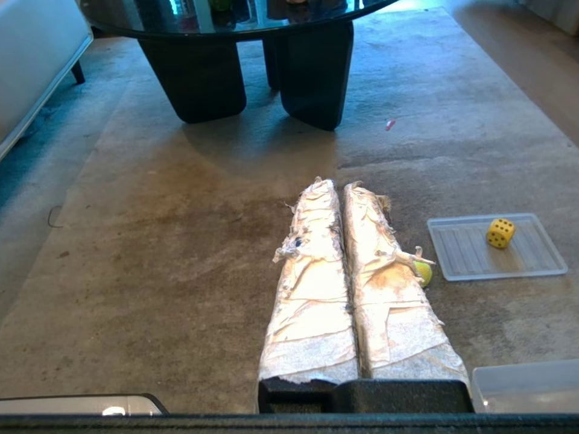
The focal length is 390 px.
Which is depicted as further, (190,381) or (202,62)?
(202,62)

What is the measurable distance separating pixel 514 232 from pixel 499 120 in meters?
0.51

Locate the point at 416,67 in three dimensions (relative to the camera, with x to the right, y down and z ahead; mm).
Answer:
(519, -612, 1561)

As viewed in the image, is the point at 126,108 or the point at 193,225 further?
the point at 126,108

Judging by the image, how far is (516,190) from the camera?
101.6cm

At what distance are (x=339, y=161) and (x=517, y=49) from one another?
1.08 meters

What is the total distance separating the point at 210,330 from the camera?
2.685 ft

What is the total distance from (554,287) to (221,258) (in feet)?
2.46

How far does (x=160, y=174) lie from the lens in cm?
120.7

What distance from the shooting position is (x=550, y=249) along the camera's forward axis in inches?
34.14

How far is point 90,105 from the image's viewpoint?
155.6 centimetres

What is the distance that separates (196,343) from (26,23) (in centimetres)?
114.5

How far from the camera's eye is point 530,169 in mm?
1074

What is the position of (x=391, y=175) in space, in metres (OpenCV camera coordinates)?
(0.292, -0.120, 1.104)

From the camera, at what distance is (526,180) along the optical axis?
3.410ft

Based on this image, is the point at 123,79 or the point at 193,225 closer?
the point at 193,225

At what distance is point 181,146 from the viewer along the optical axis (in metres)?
1.30
